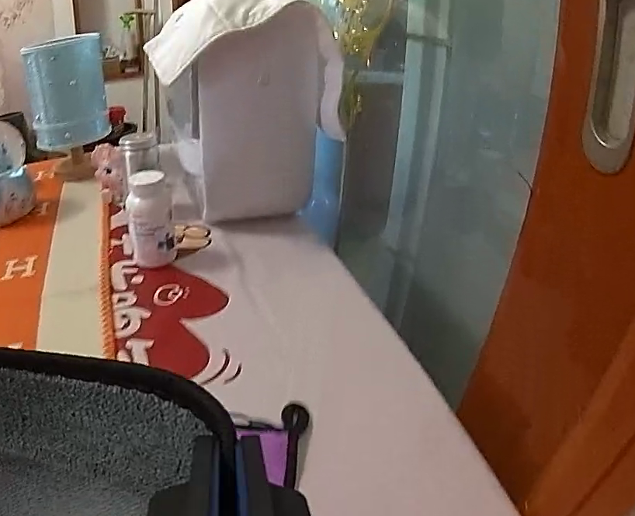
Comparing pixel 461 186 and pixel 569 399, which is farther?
pixel 461 186

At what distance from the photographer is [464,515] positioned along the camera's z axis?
0.285 m

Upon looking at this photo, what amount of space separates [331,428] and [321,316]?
0.140 meters

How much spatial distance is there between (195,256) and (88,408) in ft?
1.407

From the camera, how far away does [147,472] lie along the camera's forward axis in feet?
0.393

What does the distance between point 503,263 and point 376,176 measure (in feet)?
0.659

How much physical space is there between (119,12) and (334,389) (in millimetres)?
2029

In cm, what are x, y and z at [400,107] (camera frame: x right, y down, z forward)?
(8.9, -15.4, 46.8)

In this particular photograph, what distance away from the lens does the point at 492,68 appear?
33.8 centimetres

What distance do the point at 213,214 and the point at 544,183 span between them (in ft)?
1.357

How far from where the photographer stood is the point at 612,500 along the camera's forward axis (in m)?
0.219

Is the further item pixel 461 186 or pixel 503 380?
pixel 461 186

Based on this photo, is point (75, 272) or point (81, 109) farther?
point (81, 109)

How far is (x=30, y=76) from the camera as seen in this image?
25.00 inches

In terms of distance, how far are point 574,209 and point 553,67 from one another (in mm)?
92

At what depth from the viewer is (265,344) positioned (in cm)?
42.1

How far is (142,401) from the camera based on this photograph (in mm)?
124

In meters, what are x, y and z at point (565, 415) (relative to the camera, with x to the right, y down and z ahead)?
(0.169, 0.095, 0.272)

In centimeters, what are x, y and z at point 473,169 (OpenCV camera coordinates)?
(13.9, -8.0, 39.8)

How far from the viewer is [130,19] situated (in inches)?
69.49

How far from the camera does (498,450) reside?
1.132 ft

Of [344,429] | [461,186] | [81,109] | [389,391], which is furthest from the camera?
[81,109]

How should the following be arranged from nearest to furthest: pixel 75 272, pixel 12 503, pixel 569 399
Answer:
pixel 12 503
pixel 569 399
pixel 75 272
